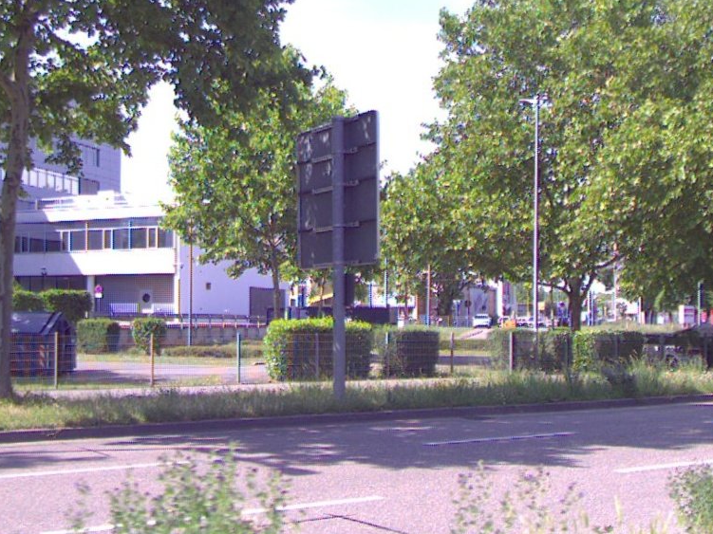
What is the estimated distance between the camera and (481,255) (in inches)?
1510

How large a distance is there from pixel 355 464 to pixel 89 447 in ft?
10.9

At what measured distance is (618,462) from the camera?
9881 millimetres

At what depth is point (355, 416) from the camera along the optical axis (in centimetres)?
1476

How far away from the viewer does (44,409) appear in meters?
12.7

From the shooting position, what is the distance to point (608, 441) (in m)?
11.9

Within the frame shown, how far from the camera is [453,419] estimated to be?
14.4 metres

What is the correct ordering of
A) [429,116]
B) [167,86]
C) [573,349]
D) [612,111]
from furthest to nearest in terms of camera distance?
[429,116]
[573,349]
[612,111]
[167,86]

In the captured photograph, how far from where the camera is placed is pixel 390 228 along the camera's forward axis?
35270 millimetres

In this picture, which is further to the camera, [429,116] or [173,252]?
[173,252]

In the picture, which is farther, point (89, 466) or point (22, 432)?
point (22, 432)

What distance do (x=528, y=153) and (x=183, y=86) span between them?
2447 centimetres

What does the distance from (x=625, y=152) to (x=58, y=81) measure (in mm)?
17693

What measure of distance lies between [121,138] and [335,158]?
3993 mm

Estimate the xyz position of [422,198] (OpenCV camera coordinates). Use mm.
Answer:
(2370, -2440, 35557)

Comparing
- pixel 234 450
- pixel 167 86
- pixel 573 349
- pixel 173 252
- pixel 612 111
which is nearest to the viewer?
pixel 234 450

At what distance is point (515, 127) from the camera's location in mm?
33637

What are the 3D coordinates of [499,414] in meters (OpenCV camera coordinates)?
(2.28, 2.31, 15.51)

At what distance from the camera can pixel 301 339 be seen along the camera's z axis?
26.3 m

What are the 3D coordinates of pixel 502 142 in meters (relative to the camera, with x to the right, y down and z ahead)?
(5.01, -4.15, 33.66)

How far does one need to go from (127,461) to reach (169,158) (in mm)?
29713

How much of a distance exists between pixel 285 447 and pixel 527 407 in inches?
281

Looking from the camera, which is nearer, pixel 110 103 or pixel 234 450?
pixel 234 450
